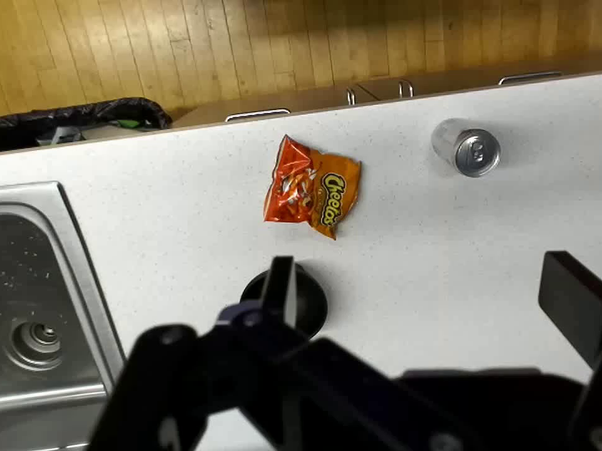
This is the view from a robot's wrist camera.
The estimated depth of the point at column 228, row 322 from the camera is 4.6 inches.
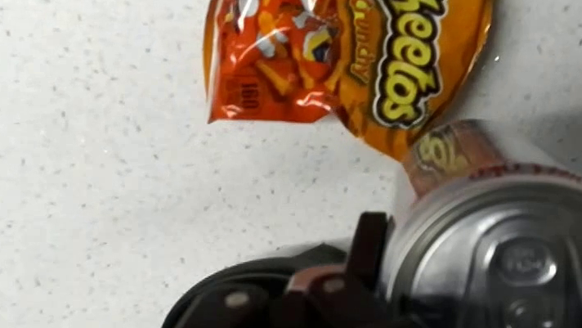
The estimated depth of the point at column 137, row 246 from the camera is 13.4 inches.
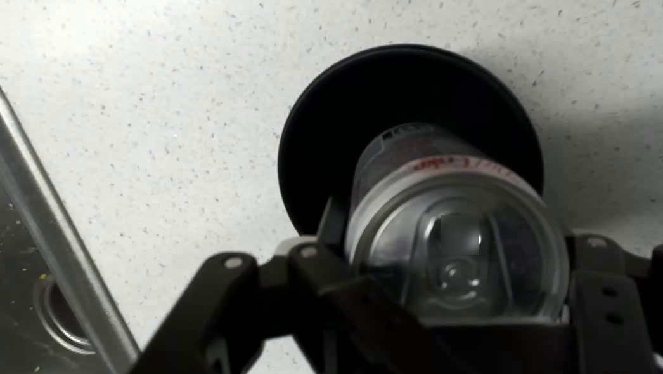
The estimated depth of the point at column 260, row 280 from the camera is 4.7 inches.
